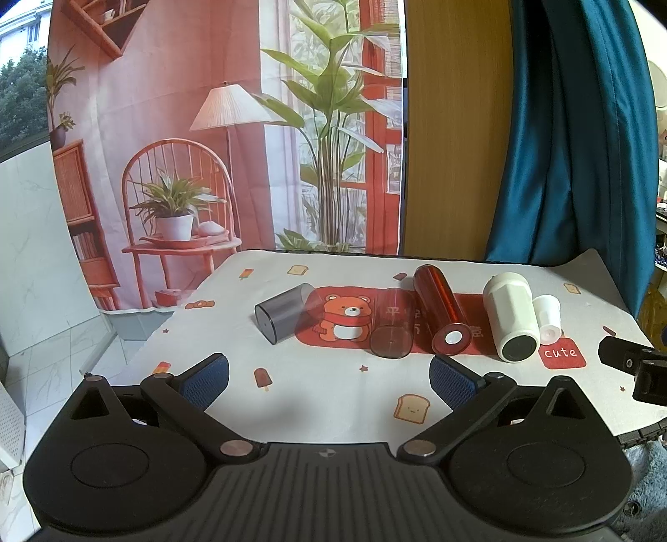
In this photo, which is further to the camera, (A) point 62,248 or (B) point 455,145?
(A) point 62,248

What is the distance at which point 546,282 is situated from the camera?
0.60 m

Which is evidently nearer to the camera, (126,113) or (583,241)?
(583,241)

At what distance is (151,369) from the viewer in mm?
417

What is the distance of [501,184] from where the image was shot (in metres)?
0.61

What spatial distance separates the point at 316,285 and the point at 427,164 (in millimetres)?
458

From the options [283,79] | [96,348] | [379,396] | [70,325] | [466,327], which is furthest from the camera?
[70,325]

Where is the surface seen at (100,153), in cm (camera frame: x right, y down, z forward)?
(-76.3, -43.1, 76.8)

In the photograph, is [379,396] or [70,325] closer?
[379,396]

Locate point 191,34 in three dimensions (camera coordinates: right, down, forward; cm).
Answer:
(-39.4, -71.3, 61.5)

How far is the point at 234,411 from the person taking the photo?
36.2 centimetres

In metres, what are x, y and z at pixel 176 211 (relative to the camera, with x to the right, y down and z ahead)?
(-0.486, -0.227, 0.895)

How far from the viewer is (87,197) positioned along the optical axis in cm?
83.7

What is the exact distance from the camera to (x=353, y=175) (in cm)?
85.5

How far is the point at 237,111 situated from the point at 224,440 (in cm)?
88.9

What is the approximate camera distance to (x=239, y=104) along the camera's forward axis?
740 mm

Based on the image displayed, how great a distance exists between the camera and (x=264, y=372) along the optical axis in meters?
0.42

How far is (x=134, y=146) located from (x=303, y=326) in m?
0.81

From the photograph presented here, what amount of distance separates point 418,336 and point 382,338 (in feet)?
0.20

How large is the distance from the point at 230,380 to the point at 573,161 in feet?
2.50

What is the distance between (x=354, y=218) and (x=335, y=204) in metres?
0.07

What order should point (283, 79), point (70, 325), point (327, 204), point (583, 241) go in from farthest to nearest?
1. point (70, 325)
2. point (327, 204)
3. point (283, 79)
4. point (583, 241)

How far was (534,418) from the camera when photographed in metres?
0.06
